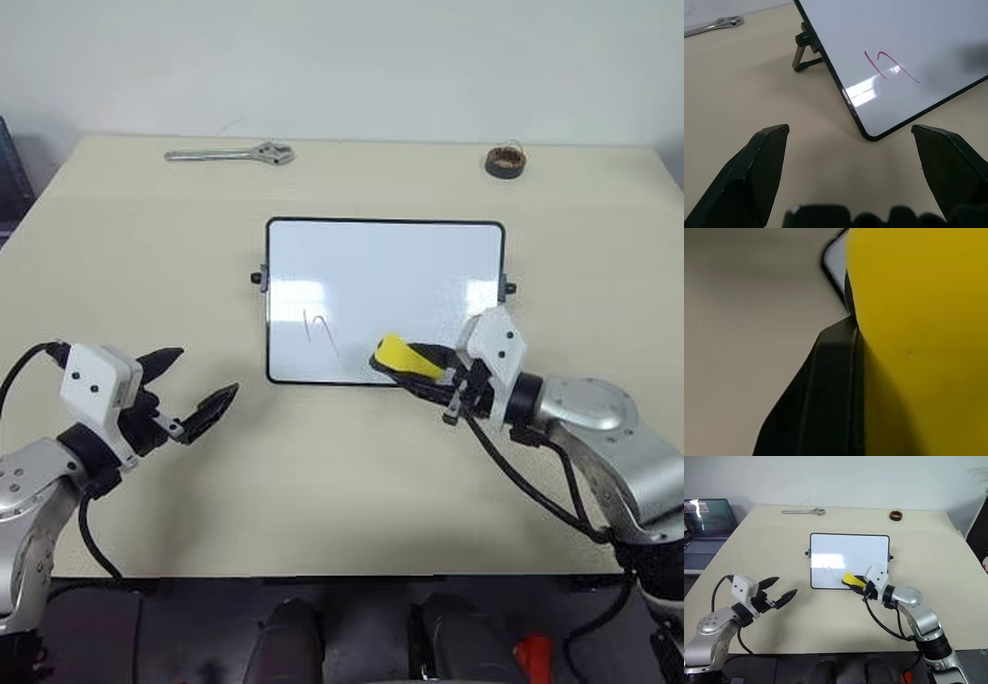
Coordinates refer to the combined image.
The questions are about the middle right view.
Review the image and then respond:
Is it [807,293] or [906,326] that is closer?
[906,326]

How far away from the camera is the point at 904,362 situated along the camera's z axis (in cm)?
8.3

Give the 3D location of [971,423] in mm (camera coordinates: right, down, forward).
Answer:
(24, 14, 80)

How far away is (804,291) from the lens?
0.24 metres

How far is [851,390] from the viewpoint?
0.235 feet

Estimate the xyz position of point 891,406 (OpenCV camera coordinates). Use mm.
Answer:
(10, 11, 82)

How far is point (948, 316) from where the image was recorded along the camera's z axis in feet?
0.28

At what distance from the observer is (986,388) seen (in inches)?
3.18

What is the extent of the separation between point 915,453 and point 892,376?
0.01 metres

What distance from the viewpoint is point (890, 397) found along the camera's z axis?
82mm

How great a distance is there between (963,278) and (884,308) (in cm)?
1.7

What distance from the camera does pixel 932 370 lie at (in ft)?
0.27

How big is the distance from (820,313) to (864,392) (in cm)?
15.0

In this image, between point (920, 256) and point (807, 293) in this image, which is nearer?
point (920, 256)

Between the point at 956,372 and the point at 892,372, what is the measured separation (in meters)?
0.01

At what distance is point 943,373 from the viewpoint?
0.08 meters

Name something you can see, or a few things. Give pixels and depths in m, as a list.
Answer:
- eraser (927,346): 0.084 m
